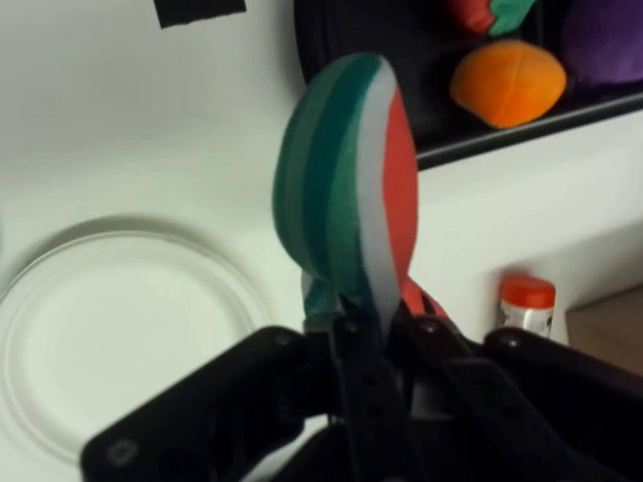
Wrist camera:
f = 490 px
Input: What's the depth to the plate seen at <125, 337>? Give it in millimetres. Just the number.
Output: 321
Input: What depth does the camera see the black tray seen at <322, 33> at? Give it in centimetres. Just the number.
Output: 26.8
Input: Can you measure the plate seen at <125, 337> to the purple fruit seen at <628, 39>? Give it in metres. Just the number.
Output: 0.341
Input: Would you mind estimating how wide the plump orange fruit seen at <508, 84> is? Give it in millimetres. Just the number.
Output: 56
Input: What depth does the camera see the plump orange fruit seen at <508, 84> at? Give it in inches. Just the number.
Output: 10.7
